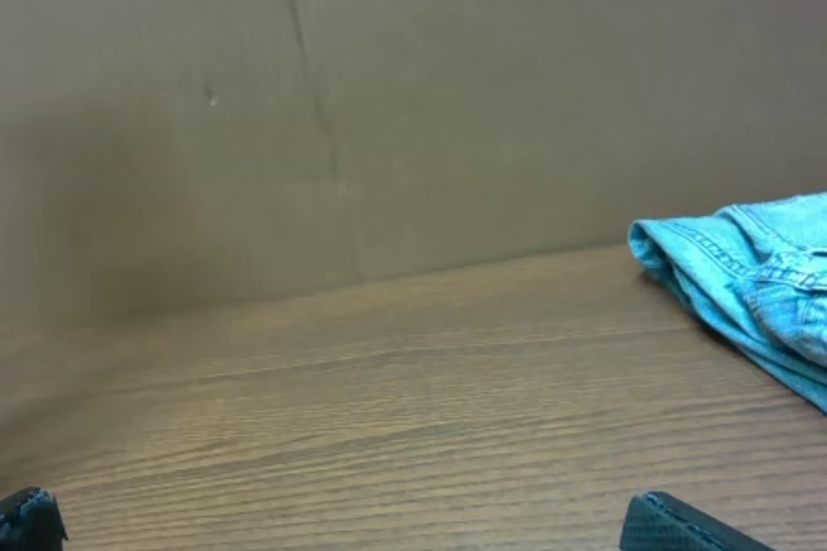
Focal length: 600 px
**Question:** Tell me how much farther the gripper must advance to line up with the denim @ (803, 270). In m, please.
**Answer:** 0.244 metres in the pointing direction.

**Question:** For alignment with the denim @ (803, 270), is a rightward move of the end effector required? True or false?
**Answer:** True.

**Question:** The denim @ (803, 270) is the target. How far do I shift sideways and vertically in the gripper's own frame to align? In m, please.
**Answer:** The gripper should go 0.260 metres to the right and 0.052 metres down.

